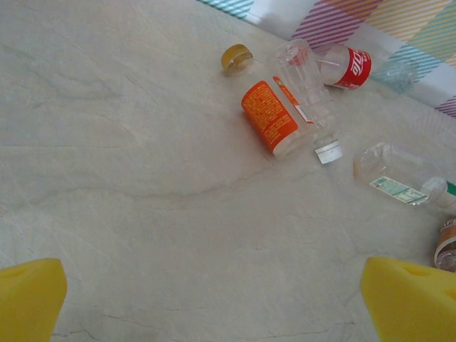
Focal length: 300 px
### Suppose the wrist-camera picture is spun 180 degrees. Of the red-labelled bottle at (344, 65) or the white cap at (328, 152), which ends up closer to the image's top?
the white cap

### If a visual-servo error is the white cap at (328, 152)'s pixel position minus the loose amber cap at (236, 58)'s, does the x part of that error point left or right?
right

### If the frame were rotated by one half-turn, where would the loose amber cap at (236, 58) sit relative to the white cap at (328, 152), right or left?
right

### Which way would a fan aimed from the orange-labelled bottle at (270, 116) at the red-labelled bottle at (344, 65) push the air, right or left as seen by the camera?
right

